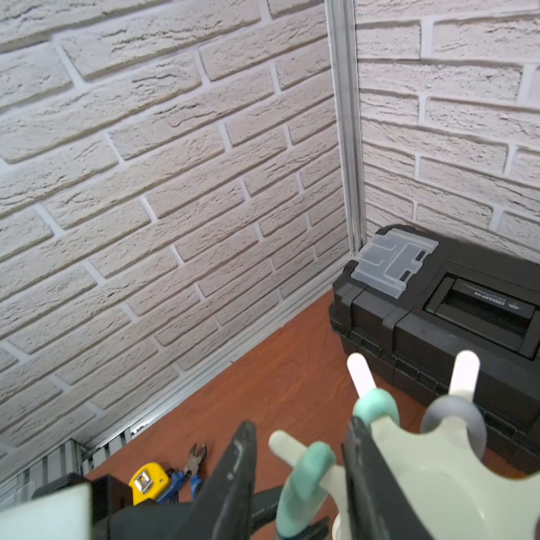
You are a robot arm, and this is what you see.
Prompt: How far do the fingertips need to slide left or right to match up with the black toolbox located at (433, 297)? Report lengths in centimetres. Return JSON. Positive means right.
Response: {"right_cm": 17.3}

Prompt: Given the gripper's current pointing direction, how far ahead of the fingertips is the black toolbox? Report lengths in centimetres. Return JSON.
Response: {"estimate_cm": 28.7}

